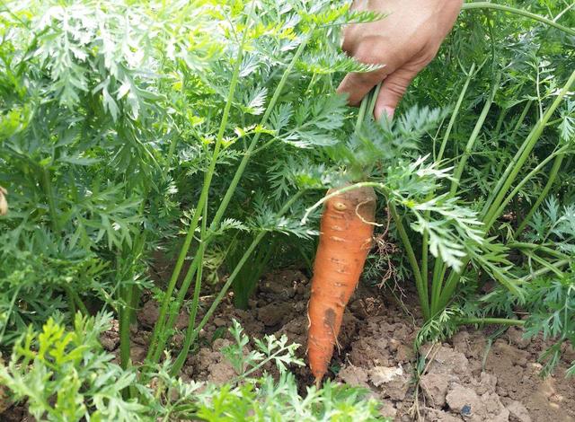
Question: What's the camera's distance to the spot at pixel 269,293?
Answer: Roughly 116.4 cm from the viewpoint.

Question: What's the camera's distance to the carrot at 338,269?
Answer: Roughly 102.1 cm from the viewpoint.

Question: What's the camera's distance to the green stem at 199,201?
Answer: Roughly 89.2 cm from the viewpoint.

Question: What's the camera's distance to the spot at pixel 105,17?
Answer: Roughly 78.5 cm from the viewpoint.

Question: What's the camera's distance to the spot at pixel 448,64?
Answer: Roughly 109.2 cm from the viewpoint.

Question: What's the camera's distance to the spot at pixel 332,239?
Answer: Roughly 100.9 cm from the viewpoint.

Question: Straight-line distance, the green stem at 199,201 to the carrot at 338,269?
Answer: About 19.0 cm, straight-line.

